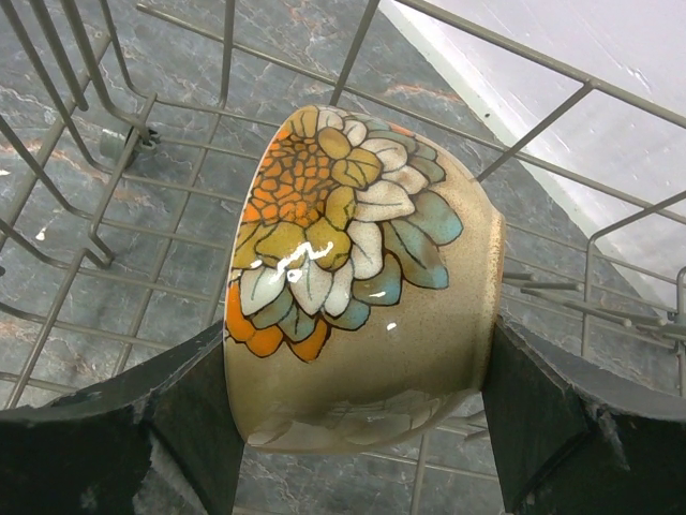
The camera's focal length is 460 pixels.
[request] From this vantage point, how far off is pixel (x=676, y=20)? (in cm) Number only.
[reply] 28.3
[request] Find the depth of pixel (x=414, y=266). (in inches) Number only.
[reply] 4.3
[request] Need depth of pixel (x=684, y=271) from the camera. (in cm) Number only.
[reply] 35.3
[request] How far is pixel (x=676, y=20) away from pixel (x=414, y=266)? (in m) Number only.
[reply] 0.306
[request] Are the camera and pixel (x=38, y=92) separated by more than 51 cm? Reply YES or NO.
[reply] NO
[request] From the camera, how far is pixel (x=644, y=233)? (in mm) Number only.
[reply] 386
